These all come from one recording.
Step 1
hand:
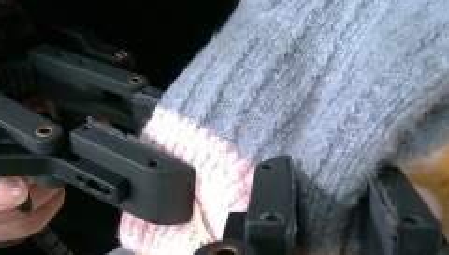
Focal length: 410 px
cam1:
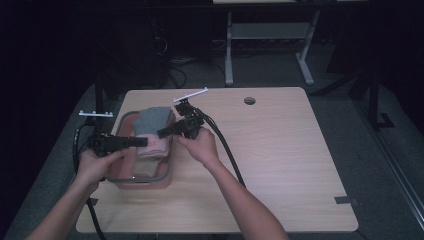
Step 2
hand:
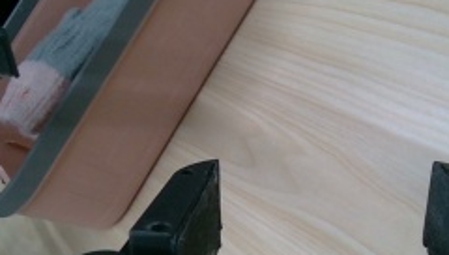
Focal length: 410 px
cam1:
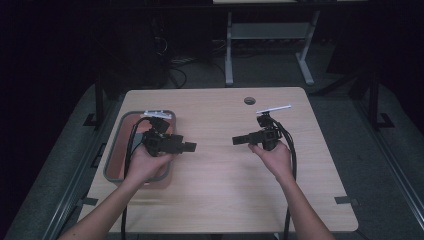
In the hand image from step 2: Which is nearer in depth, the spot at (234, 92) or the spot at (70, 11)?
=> The spot at (234, 92).
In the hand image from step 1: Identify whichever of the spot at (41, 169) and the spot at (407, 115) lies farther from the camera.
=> The spot at (41, 169).
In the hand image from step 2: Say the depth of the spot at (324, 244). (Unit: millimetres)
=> 211 mm.
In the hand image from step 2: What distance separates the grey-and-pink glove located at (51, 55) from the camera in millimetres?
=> 349 mm.
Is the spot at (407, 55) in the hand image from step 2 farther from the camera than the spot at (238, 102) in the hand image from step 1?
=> Yes.
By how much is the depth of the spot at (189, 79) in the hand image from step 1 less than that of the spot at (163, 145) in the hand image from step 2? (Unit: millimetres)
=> 189 mm.
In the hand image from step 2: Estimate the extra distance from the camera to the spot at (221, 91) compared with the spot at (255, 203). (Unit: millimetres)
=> 67 mm.
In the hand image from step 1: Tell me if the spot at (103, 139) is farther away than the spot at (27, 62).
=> No.
